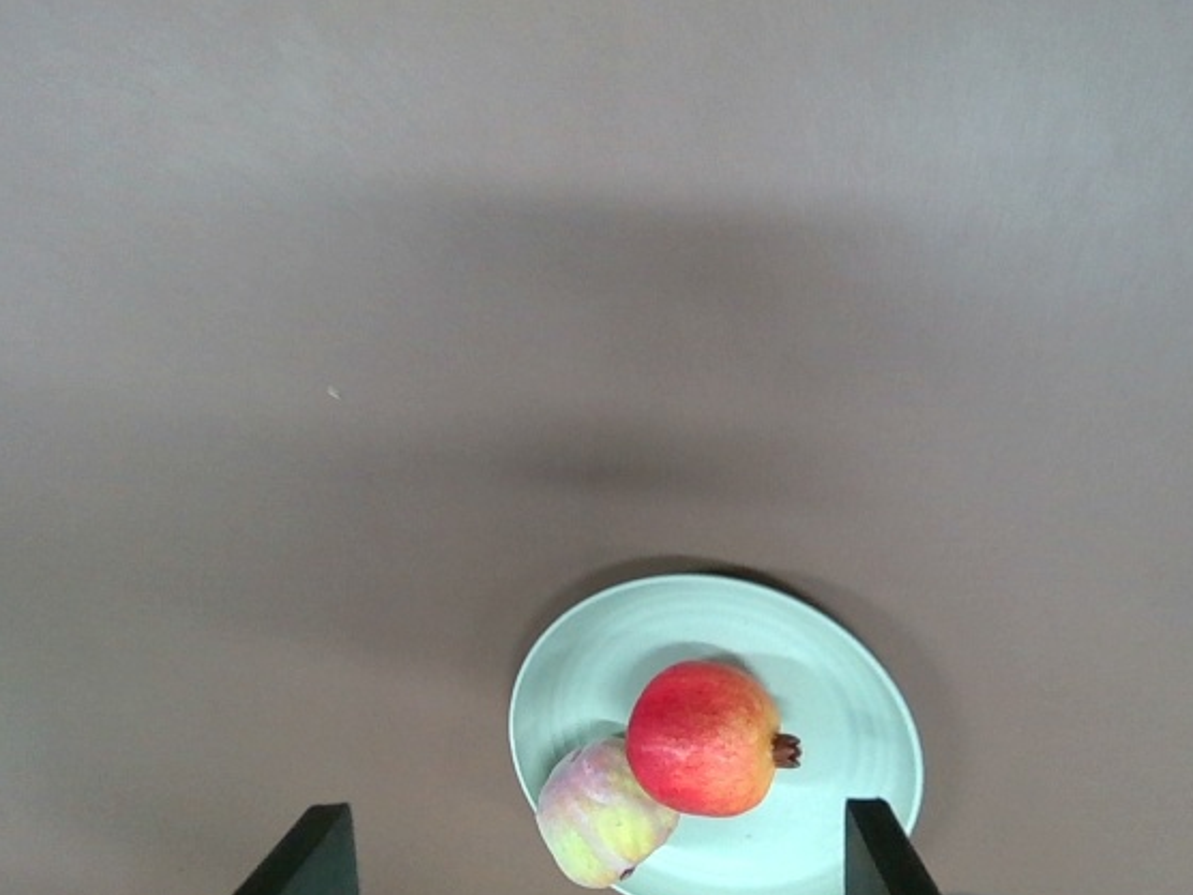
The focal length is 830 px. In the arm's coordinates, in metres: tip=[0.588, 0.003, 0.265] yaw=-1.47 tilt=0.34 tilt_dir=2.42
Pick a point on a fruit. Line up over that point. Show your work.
Fruit: pixel (704, 741)
Going straight down, the gripper lands at: (766, 455)
Error right in the image ≈ -0.015 m
Error up in the image ≈ -0.114 m
Image right, in the arm's axes = (cos(yaw), sin(yaw)) = (cos(-1.47), sin(-1.47)) = (0.101, -0.995)
Image up, in the arm's axes = (-sin(yaw), cos(yaw)) = (0.995, 0.101)
Move = error right × image right + error up × image up = -0.015 × (0.101, -0.995) + (-0.114) × (0.995, 0.101) = (-0.115, 0.003) m
Goal = tip + move = (0.588, 0.003) + (-0.115, 0.003) = (0.473, 0.006) m
Distance to move = √((-0.115)² + 0.003²) = 0.115 m
Lined up already (within 0.02 m)? 0.115 ≥ 0.02, so no
